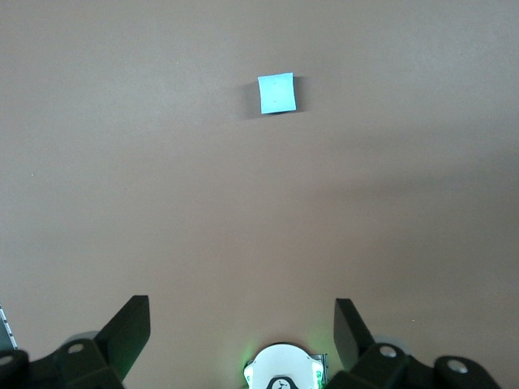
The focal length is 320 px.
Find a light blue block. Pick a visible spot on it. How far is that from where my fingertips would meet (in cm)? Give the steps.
Where the fingertips would meet: at (242, 316), depth ≈ 16.4 cm
Light blue block: at (276, 88), depth ≈ 53.2 cm
Forward = object depth - fingertip depth = 53.2 - 16.4 = 36.8 cm
Right of the fingertips ≈ 3.6 cm
Down from the fingertips ≈ -24.8 cm
Total distance = √(forward² + right² + down²) = √(36.8² + 3.6² + (-24.8)²) = 44.5 cm
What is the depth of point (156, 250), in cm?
68.7
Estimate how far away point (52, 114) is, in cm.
61.9
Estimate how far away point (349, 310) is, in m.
0.136
